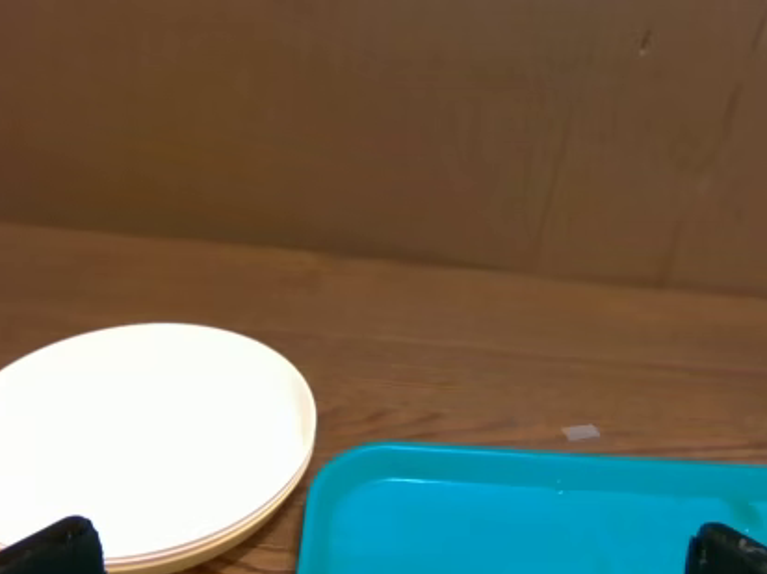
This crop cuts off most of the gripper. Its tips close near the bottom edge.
(1) fingertips to the tray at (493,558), forward component along the tool axis only? A rough figure will do.
Solution: roughly 0.15 m
(2) How big is the sideways gap from the hand to the tray, and which way? A rough figure will do.
Solution: right: 0.05 m
